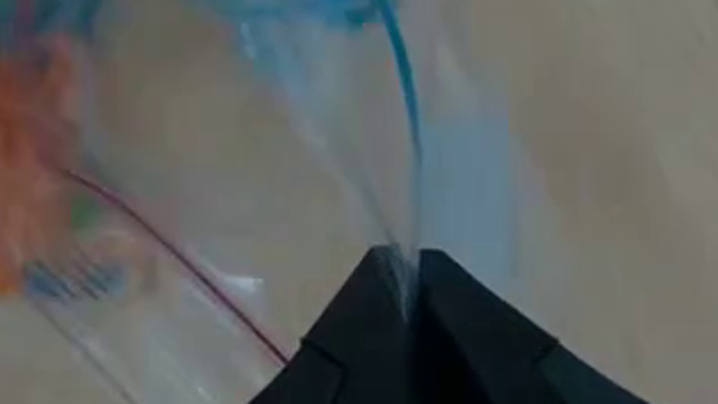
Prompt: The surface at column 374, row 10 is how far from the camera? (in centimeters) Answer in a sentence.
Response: The camera sees the surface at column 374, row 10 at a depth of 29.0 cm.

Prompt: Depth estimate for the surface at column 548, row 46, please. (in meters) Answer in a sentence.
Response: Looking through the camera, the surface at column 548, row 46 is about 0.280 m away.

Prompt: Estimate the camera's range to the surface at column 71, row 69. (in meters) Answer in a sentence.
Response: The range from the camera to the surface at column 71, row 69 is 0.318 m.

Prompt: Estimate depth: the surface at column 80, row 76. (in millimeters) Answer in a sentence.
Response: From where the picture was taken, the surface at column 80, row 76 is about 319 mm away.

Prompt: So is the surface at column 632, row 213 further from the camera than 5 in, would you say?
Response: Yes

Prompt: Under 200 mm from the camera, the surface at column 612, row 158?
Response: No

